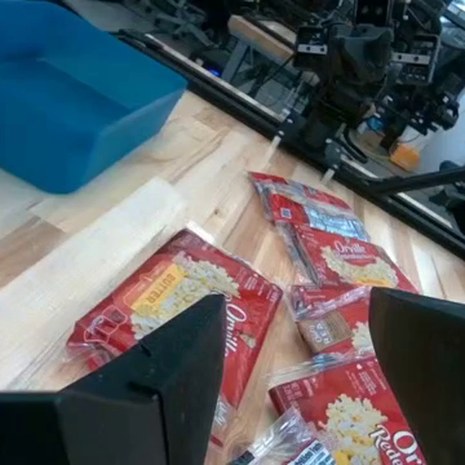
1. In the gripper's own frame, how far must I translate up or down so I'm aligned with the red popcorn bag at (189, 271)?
Shift 0.079 m down.
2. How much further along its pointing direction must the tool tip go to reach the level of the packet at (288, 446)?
0.091 m in the pointing direction.
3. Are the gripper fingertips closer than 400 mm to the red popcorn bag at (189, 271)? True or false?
true
